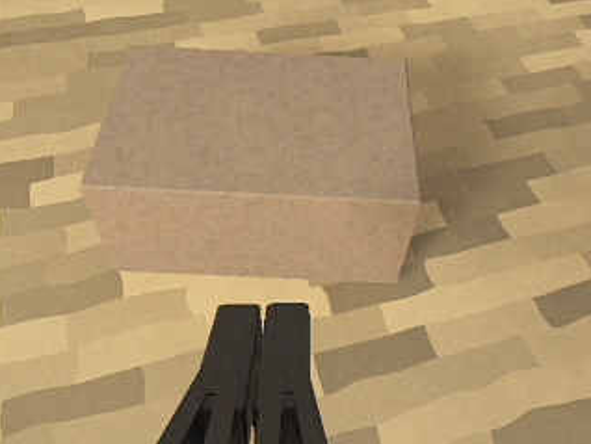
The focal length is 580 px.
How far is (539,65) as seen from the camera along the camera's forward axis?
1.022 ft

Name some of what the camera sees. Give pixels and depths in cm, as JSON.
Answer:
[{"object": "box", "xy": [255, 166], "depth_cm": 19.5}]

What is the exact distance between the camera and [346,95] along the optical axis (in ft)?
0.707

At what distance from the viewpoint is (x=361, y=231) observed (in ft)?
0.664

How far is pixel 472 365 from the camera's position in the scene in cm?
21.3

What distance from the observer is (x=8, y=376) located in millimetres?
210

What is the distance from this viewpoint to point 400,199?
188 mm

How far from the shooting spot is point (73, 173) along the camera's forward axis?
10.31 inches
